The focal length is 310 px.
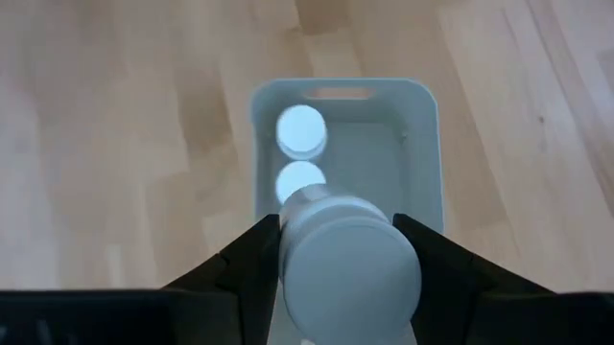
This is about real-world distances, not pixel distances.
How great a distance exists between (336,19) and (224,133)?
170 mm

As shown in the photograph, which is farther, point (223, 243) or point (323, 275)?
point (223, 243)

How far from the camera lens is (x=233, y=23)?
33.7 cm

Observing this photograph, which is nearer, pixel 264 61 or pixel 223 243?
pixel 223 243

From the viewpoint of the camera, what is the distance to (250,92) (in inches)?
12.69

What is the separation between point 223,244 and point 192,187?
0.065m

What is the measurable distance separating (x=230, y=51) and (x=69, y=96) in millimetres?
182

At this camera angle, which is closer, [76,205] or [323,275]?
[323,275]

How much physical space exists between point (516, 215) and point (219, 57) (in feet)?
1.103

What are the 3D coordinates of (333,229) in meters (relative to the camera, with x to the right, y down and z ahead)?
(0.006, 0.013, 0.077)

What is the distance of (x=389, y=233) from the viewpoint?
7.8 centimetres

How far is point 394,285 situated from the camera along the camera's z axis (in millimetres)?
78

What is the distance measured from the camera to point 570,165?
0.962 ft

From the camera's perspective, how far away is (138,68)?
334 mm

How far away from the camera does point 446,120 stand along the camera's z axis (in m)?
0.307

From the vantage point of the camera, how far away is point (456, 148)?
0.301 metres

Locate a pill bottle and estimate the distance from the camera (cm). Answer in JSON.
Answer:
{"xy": [350, 273], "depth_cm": 7.8}

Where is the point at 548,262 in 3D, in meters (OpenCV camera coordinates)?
(0.217, 0.079, 0.280)
